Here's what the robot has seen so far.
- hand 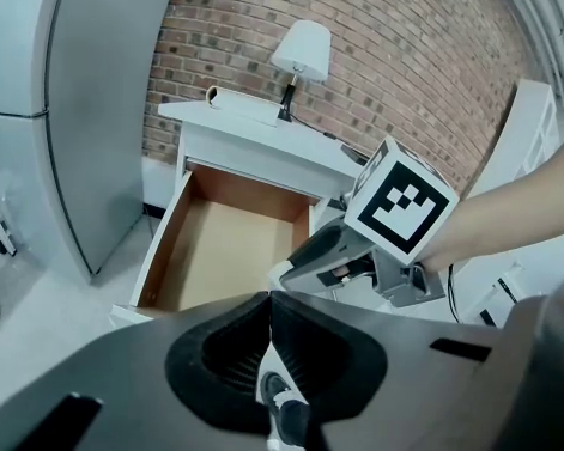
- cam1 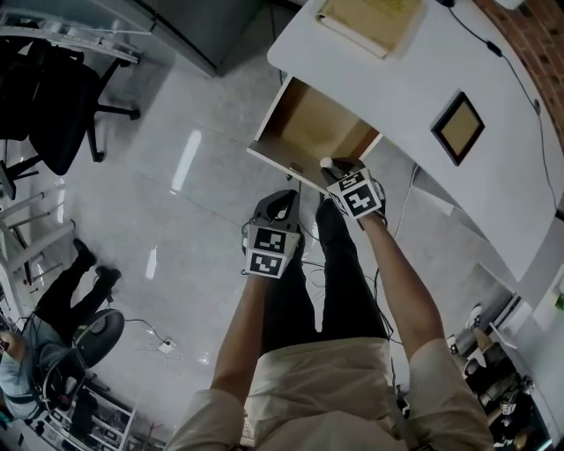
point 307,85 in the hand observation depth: 66.5 cm.
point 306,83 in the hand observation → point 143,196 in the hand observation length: 105.5 cm.
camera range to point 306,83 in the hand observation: 65.8 cm.
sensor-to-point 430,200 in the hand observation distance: 10.8 cm.
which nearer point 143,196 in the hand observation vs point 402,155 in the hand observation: Point 402,155 in the hand observation.
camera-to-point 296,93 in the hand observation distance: 68.6 cm.
